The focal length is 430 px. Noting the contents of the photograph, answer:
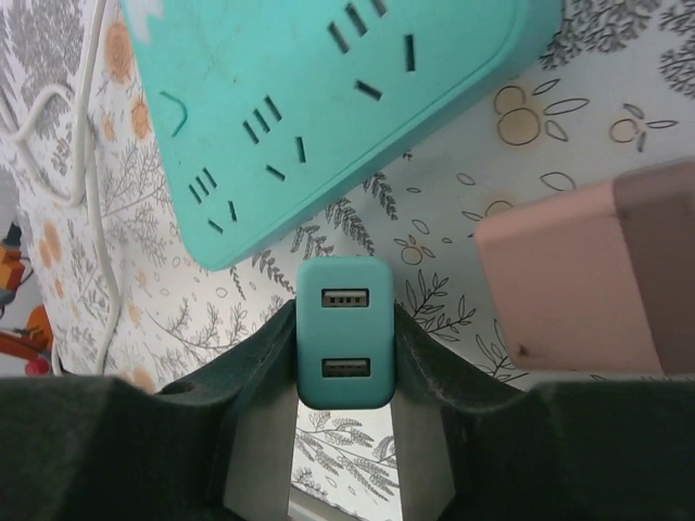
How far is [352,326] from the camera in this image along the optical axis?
11.7cm

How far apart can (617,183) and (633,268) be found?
0.054 ft

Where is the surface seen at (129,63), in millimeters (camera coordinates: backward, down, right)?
(-234, -108, -122)

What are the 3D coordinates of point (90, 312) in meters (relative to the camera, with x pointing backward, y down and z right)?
(-0.382, 0.048, -0.233)

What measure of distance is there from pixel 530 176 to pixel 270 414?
0.293 feet

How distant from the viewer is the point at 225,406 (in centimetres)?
6.1

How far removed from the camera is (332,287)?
0.385ft

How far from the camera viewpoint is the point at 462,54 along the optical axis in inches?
3.50

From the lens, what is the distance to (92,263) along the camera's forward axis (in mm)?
348

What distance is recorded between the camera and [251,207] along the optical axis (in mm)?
145

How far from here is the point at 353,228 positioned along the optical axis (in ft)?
0.522

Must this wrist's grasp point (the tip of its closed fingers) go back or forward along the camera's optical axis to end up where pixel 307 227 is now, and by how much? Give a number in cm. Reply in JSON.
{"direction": "forward", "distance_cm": 2.6}

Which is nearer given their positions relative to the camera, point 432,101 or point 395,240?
point 432,101

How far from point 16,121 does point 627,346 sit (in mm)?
487

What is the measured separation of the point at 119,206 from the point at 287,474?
0.239 m

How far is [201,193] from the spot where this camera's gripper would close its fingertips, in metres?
0.068

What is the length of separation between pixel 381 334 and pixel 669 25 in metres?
0.096

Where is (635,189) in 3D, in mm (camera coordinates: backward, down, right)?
(-79, -13, 53)

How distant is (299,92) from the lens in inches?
4.52

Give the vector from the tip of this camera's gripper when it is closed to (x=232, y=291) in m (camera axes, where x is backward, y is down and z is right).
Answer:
(-0.073, -0.002, -0.059)

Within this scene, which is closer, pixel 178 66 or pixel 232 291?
pixel 178 66

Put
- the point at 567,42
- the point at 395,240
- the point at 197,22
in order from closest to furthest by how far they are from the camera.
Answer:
the point at 567,42, the point at 197,22, the point at 395,240

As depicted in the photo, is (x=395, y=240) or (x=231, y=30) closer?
(x=231, y=30)

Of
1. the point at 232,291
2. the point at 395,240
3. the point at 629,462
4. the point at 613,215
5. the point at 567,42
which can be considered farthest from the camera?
the point at 232,291

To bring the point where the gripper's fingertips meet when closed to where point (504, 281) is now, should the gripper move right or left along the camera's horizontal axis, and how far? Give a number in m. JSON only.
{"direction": "right", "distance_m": 0.038}

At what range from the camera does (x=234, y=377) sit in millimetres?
83
